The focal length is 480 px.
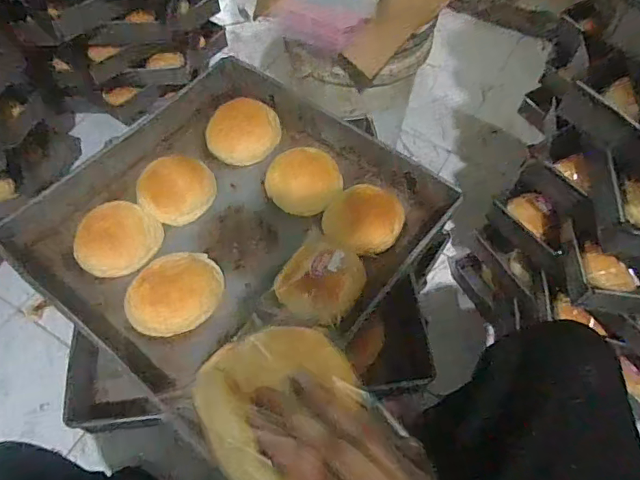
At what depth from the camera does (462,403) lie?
544 mm

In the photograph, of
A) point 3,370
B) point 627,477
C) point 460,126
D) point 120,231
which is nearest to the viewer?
point 627,477

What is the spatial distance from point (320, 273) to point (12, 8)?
2.935 feet

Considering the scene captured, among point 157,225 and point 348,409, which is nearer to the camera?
point 348,409

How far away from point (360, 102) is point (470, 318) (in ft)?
1.638

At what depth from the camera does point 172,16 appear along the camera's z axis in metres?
1.082

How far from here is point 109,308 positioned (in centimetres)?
56.5

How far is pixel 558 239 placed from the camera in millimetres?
774

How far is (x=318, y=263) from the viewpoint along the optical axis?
0.537 metres

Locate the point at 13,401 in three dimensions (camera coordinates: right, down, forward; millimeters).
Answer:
(-571, 298, 893)

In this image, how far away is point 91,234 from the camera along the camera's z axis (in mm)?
571

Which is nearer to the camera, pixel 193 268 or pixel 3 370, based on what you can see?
pixel 193 268

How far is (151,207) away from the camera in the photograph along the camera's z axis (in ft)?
1.973

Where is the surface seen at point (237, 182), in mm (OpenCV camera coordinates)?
(-113, -79, 649)

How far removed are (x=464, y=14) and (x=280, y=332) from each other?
1.463 metres

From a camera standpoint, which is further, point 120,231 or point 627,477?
point 120,231

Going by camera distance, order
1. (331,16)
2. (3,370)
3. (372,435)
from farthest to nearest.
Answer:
(3,370), (331,16), (372,435)

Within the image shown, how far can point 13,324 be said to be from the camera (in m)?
0.957

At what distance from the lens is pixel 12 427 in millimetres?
870

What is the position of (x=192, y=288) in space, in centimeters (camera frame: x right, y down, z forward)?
(-14.4, 5.4, 54.0)

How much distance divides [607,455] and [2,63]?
3.830ft

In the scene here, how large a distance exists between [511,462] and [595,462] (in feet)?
0.253

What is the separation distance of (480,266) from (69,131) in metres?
0.996
